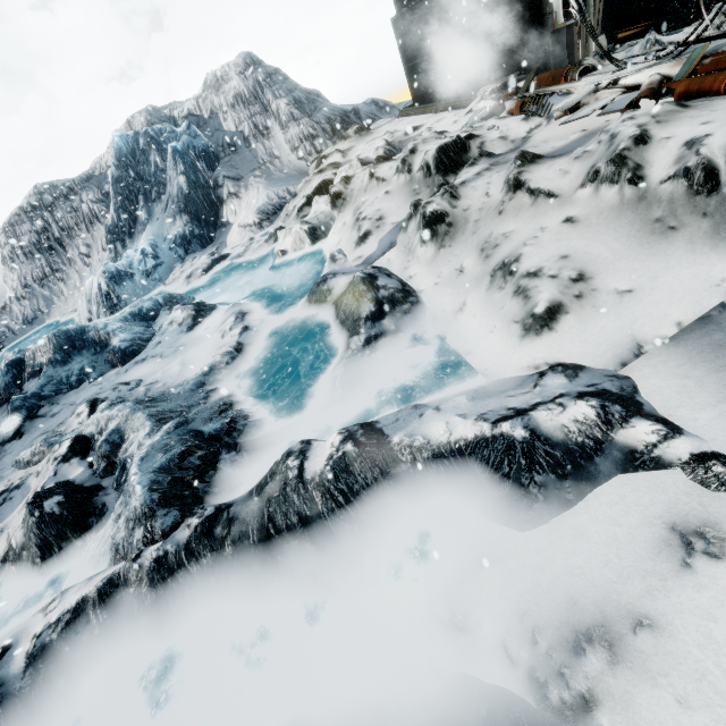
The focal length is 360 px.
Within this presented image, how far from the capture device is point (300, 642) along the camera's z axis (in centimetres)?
289

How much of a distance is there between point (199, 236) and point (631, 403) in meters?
16.1

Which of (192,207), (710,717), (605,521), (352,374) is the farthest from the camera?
(192,207)

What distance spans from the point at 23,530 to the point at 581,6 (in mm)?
12610

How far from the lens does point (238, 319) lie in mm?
7688

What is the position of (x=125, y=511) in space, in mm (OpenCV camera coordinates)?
(-2675, 1666, 4086)

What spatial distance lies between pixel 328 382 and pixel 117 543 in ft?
9.63

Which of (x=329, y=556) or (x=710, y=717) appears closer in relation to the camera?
(x=710, y=717)

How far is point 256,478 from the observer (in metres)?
4.27

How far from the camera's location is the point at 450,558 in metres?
2.86

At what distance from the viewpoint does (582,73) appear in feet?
22.6

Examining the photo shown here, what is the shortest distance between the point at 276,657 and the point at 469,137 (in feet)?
28.0

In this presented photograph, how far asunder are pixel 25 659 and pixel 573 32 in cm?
1270

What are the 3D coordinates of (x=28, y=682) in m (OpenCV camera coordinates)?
(-3.02, 2.88, 3.28)

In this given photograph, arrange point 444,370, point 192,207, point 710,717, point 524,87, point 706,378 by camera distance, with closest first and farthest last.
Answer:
point 710,717 < point 706,378 < point 444,370 < point 524,87 < point 192,207

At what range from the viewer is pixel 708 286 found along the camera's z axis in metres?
3.18

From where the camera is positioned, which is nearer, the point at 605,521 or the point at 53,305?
the point at 605,521

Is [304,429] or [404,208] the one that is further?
[404,208]

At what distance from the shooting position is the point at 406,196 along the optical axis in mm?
7648

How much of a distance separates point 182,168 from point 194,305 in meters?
10.6

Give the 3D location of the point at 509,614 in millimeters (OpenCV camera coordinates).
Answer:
(956, 1636, 2363)

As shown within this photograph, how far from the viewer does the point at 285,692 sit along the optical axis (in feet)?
8.83

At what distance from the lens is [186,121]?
17.4m
